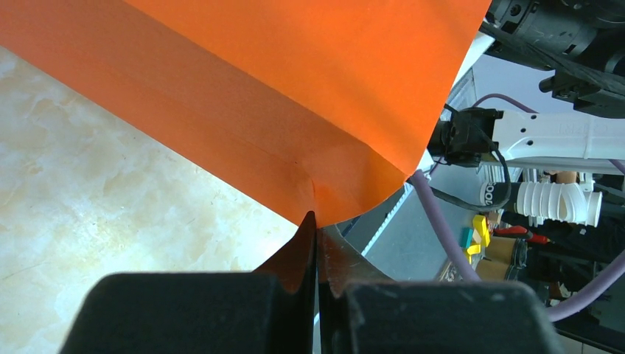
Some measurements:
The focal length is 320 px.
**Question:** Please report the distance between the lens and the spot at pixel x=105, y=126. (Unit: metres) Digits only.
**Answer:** 0.249

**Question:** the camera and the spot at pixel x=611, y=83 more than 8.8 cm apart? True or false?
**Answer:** true

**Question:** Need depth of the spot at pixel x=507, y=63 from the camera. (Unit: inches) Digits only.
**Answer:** 27.6

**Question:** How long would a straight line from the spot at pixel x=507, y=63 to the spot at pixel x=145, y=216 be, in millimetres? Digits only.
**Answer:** 770

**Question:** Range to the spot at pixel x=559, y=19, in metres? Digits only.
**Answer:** 0.177

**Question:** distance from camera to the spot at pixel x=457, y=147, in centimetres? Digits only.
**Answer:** 49.7

